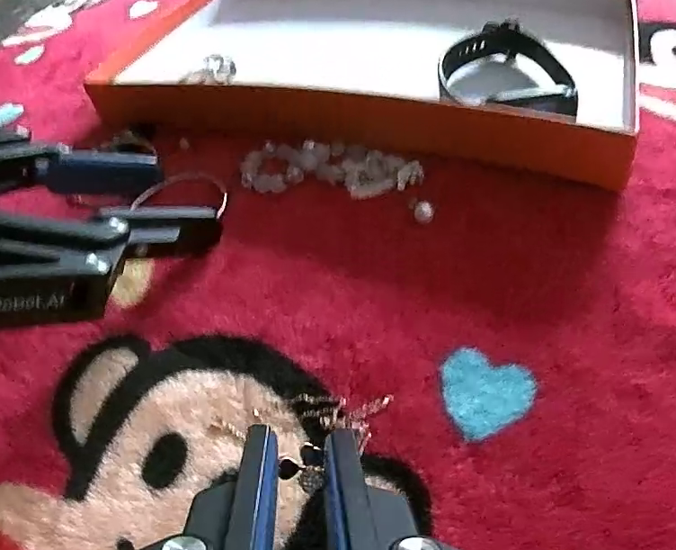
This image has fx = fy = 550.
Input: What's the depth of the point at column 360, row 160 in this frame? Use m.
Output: 0.24 m
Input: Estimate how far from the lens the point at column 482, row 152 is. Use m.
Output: 0.22 m
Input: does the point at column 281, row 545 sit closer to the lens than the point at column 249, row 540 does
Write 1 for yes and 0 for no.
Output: 0
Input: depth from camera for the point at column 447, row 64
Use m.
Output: 0.26 m
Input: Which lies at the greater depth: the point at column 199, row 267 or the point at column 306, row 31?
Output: the point at column 306, row 31
